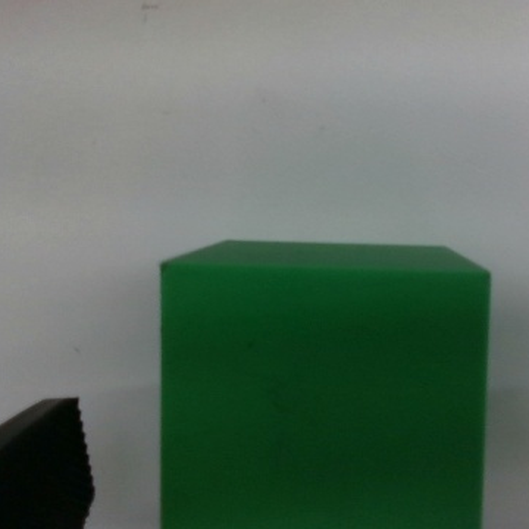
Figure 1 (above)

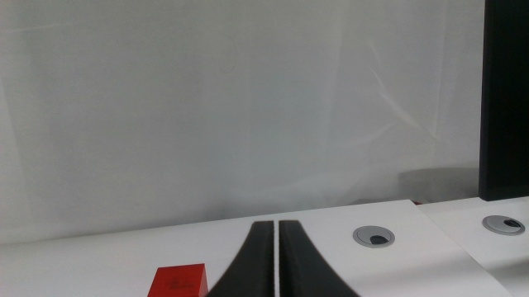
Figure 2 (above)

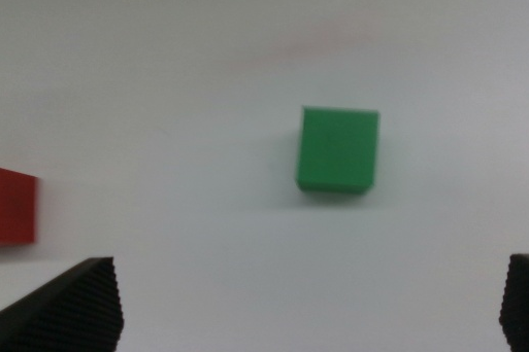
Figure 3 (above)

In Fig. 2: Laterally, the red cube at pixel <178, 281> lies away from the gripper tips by 9.5 centimeters to the left.
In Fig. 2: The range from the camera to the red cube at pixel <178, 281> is 38.2 centimeters.
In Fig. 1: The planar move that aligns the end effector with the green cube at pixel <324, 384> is 0.9 centimeters to the left and 1.4 centimeters up.
